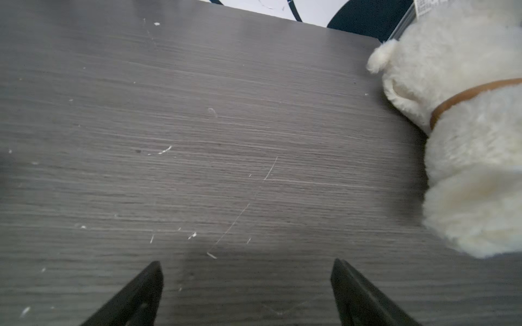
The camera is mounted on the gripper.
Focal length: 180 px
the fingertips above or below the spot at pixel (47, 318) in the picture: Above
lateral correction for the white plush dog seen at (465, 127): Right
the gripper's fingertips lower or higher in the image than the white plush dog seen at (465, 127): Lower
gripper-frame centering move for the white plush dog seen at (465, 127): Right 6.3 in, up 1.9 in
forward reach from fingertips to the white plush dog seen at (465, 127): 2.9 in
